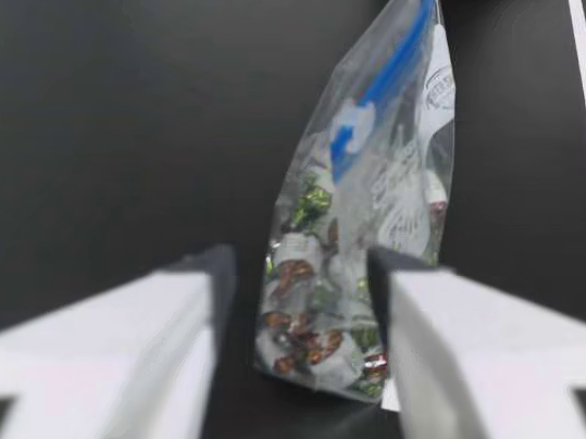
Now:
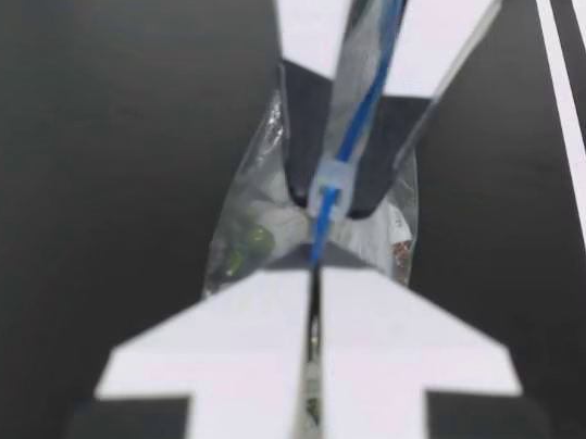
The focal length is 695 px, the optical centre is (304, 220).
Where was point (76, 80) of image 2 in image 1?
[151, 61]
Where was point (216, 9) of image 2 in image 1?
[274, 0]
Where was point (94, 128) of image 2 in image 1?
[167, 103]
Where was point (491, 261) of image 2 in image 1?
[518, 229]
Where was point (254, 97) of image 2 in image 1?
[308, 80]
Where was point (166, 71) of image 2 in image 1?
[230, 55]
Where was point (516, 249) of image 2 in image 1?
[541, 220]
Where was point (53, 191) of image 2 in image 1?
[134, 156]
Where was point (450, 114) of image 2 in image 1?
[485, 100]
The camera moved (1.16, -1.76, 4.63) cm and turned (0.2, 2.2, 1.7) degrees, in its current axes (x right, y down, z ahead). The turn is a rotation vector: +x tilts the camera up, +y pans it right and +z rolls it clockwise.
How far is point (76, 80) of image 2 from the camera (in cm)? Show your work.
In image 1: (151, 61)
Lens distortion: small
Corrected for the turn = (151, 61) rotated by (-0.2, -2.2, -1.7) degrees = (118, 67)
Parallax in x = 118 − 76 = 42 px
Pixels from centre = 118 − 304 = -186 px
Depth = (focal length × move right − pixels from centre × move ahead) / parallax = (695 × 1.16 − (-186) × 4.63) / 42 = (806.2 − (-861.18)) / 42 = 1667.38 / 42 = 39.7 cm
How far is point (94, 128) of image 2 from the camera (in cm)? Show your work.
In image 1: (167, 103)
Lens distortion: small
Corrected for the turn = (167, 103) rotated by (-0.2, -2.2, -1.7) degrees = (136, 109)
Parallax in x = 136 − 94 = 42 px
Pixels from centre = 136 − 304 = -168 px
Depth = (focal length × move right − pixels from centre × move ahead) / parallax = (695 × 1.16 − (-168) × 4.63) / 42 = (806.2 − (-777.84)) / 42 = 1584.04 / 42 = 37.7 cm
